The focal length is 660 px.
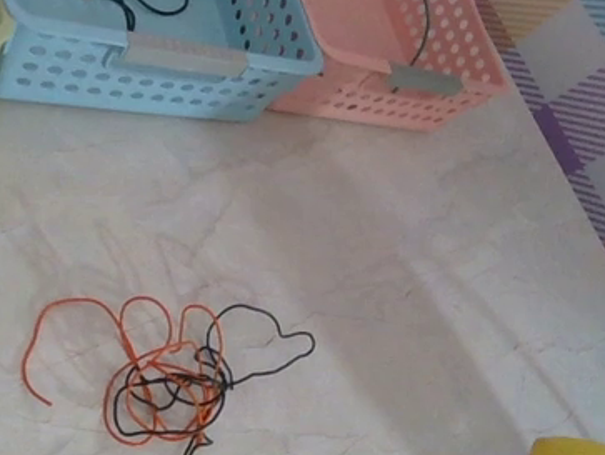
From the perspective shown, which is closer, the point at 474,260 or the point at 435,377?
the point at 435,377

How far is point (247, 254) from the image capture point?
0.440 m

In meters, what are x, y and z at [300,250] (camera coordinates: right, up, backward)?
(-0.002, -0.017, -0.469)

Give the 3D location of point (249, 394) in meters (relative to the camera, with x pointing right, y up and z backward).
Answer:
(-0.032, -0.100, -0.393)

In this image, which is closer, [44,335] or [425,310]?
[44,335]

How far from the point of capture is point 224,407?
1.245 feet

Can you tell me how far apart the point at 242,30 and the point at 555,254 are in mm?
368

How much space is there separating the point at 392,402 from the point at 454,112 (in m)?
0.270

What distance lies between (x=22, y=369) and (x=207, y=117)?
0.223 metres

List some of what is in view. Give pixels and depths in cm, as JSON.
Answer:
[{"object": "blue basket", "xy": [200, 75], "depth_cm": 40.7}]

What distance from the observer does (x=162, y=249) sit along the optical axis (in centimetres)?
40.2

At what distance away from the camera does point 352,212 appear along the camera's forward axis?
1.694 ft

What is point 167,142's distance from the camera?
44.2 cm

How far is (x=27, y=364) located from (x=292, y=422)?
16.4 centimetres

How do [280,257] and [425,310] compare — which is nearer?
[280,257]

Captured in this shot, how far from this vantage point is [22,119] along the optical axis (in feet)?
1.261

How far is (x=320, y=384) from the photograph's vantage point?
42.7 centimetres

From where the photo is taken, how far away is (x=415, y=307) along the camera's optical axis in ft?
1.676
